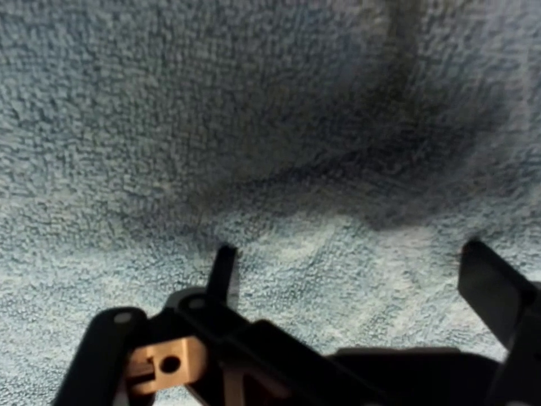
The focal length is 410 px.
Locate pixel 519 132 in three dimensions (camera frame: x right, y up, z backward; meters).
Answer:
(0.079, 0.022, -0.131)

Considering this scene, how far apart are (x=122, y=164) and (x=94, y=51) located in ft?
0.118

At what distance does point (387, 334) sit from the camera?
203 mm

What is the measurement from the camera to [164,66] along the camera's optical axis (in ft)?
0.372

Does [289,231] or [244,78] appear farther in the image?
[289,231]

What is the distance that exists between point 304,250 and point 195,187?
5.0 centimetres

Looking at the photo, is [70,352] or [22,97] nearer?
[22,97]

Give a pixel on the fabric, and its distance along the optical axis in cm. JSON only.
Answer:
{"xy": [79, 129], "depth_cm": 12.4}

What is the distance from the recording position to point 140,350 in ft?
0.335

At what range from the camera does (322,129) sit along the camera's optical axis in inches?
5.04

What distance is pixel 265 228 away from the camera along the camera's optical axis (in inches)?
6.01

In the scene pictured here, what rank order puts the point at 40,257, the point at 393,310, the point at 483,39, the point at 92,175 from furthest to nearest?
the point at 393,310
the point at 40,257
the point at 92,175
the point at 483,39

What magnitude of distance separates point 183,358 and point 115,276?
0.212 feet

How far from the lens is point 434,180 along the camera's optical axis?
142 millimetres

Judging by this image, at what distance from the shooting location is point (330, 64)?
0.377 feet

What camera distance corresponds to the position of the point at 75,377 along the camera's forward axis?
87mm

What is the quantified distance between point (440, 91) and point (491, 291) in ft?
0.225

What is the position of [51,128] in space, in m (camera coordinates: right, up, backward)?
(-0.065, 0.022, -0.124)
